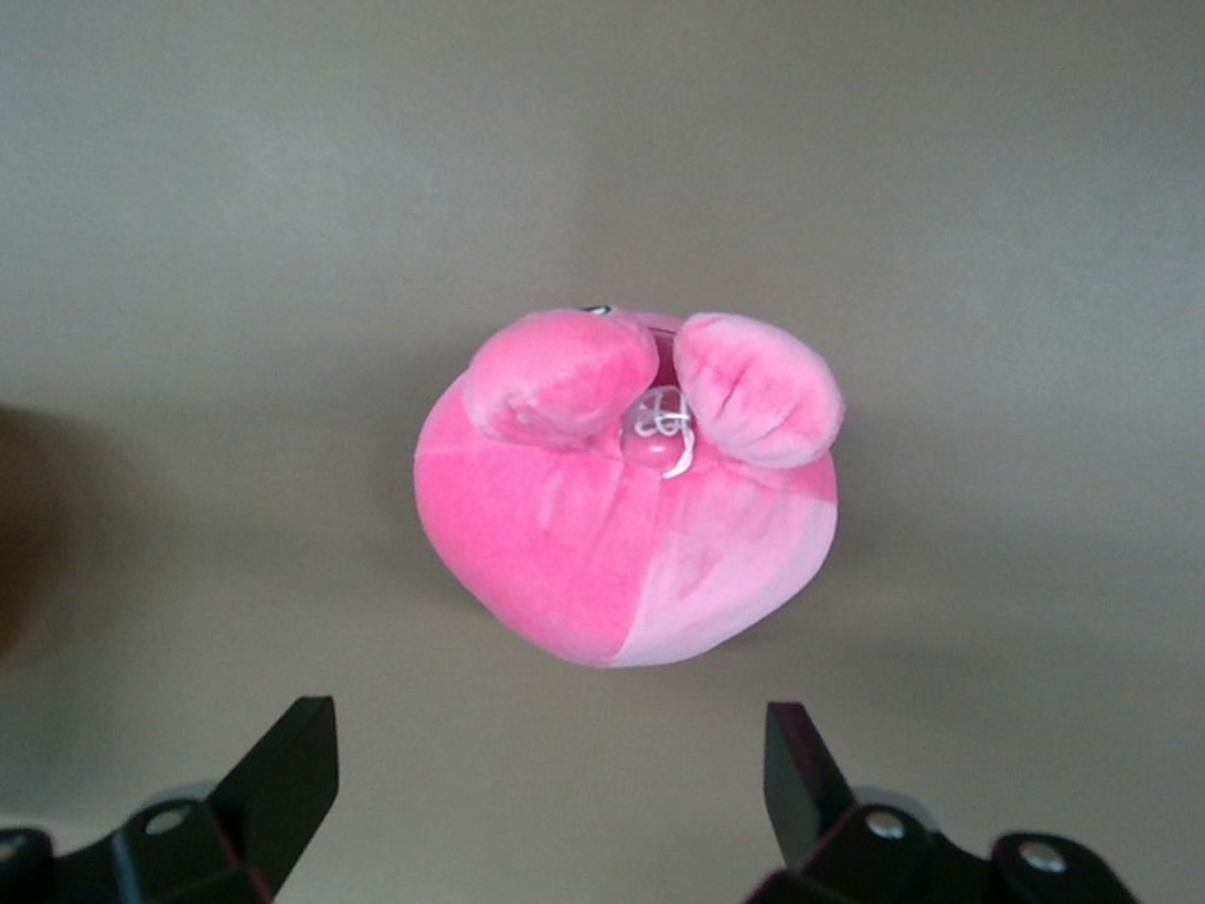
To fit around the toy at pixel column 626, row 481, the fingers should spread 176 mm.
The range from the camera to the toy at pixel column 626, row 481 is 240 mm.
